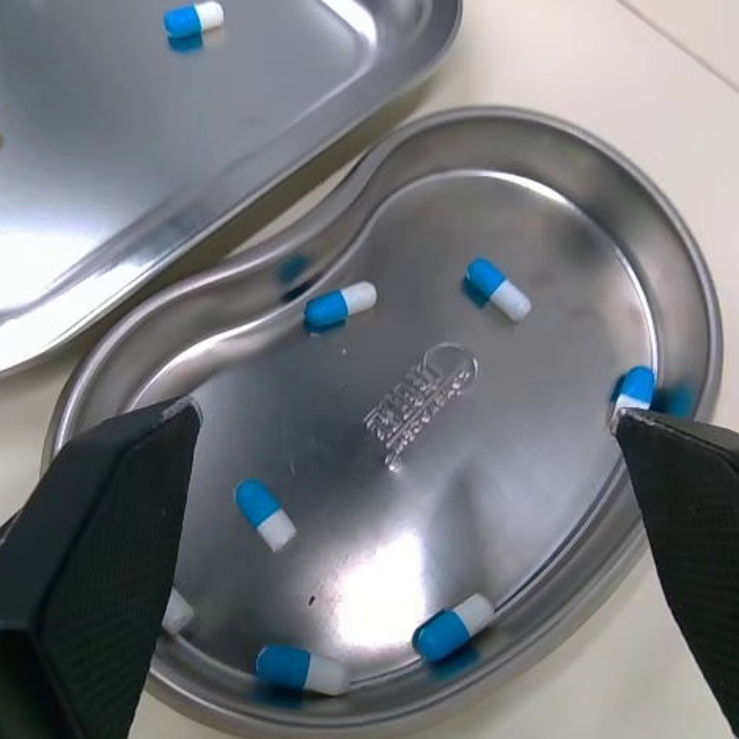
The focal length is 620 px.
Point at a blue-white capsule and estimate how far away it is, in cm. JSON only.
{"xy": [288, 667], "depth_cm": 12.9}
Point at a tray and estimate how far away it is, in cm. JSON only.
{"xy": [500, 499], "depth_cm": 15.9}
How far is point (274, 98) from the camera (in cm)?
19.4
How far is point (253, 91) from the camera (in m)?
0.195
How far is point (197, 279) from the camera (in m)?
0.148
